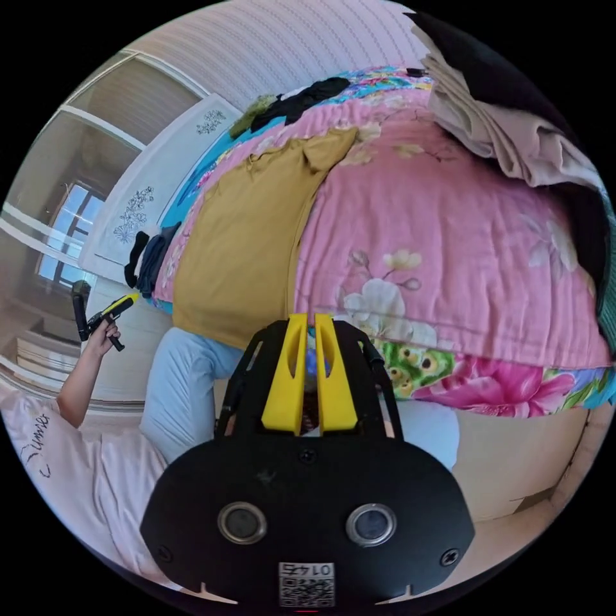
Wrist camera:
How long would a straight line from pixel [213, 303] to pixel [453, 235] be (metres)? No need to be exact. roughly 0.38 m
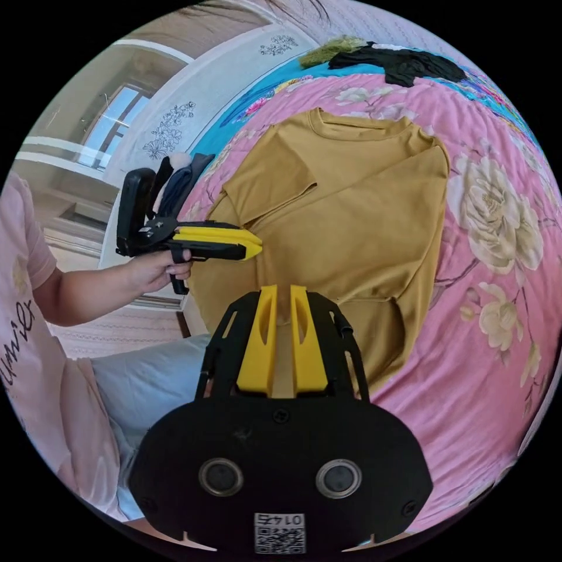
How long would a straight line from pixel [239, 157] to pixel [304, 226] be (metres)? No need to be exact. roughly 0.33 m
